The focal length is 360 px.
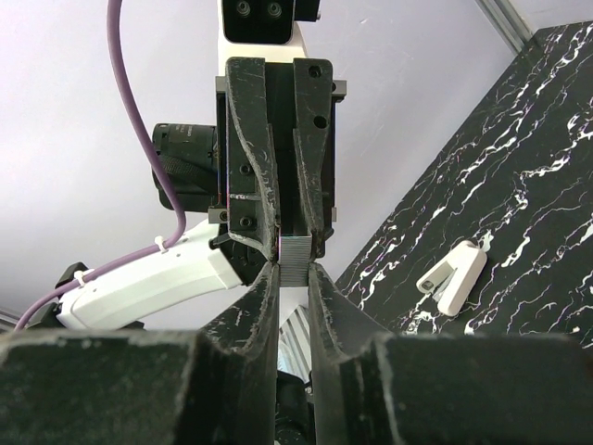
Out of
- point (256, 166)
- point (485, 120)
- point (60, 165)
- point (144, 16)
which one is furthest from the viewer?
point (485, 120)

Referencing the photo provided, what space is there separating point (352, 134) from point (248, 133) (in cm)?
58.0

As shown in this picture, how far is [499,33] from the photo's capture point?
2.371 ft

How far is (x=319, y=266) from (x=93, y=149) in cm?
63.8

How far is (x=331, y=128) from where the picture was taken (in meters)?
0.193

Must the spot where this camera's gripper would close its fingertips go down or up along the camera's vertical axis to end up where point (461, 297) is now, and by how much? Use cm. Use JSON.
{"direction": "down", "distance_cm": 8.0}

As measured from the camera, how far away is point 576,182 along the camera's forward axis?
47.6cm

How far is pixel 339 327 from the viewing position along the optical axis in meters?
0.082

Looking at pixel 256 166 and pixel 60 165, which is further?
pixel 60 165

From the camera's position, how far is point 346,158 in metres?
0.743

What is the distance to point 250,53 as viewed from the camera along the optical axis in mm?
217

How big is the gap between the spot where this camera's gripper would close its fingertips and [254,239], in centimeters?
3.8

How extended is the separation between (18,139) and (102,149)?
0.128 metres

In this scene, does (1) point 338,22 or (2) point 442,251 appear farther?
(1) point 338,22

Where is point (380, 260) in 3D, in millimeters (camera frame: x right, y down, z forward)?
(156, 67, 707)

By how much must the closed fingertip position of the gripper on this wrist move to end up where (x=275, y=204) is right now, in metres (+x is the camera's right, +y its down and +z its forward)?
(-0.008, -0.028, 0.001)

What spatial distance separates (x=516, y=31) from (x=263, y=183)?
2.625 feet

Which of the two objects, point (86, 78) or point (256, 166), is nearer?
point (256, 166)

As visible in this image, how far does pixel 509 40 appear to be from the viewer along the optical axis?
0.724 metres

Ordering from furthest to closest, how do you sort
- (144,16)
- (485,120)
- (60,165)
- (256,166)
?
(485,120)
(60,165)
(144,16)
(256,166)

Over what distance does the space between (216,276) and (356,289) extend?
43.0cm

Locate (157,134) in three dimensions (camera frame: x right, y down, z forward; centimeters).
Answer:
(-11.1, -7.1, 28.2)

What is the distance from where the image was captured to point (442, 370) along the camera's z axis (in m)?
0.032

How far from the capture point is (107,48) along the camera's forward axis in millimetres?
583

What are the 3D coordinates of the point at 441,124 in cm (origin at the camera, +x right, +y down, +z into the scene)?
(29.9, -21.5, 76.5)

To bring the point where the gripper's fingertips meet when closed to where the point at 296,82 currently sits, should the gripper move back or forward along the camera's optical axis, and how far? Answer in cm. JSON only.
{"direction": "forward", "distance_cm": 4.9}

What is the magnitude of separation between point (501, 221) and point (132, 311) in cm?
50.6
